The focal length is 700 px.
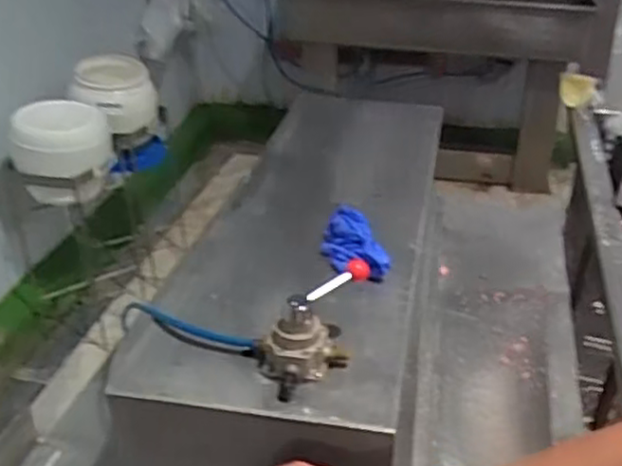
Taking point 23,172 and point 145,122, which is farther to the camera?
point 145,122

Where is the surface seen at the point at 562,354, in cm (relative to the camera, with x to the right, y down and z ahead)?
(40.8, 19.7, 110.5)

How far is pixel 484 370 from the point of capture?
108.2 centimetres

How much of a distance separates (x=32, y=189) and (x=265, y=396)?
5.307 feet

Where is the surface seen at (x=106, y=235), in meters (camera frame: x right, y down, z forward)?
(-0.770, 0.010, 2.702)

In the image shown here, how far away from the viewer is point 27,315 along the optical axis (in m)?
2.430

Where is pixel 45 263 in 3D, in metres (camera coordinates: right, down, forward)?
(-0.959, 0.113, 2.596)

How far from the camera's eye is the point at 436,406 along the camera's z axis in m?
0.996

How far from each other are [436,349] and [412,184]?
0.971 ft

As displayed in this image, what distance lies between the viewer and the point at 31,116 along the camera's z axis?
205.6 centimetres

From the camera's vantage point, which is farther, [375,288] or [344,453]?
[375,288]

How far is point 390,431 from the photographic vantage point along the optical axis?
0.682 m

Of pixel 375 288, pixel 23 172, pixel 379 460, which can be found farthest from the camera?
pixel 23 172

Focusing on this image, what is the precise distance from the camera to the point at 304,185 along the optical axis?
3.998 feet

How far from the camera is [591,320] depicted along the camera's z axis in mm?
1581

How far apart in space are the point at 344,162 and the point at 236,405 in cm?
61.5

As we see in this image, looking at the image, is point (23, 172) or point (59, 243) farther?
point (59, 243)

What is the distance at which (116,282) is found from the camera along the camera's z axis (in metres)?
2.608

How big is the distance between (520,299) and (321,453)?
63.9 cm

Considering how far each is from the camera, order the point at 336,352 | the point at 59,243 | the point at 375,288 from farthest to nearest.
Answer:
the point at 59,243 > the point at 375,288 > the point at 336,352

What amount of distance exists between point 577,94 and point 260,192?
1.193 meters

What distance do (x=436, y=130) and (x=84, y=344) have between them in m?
1.481

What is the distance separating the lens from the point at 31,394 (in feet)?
7.211
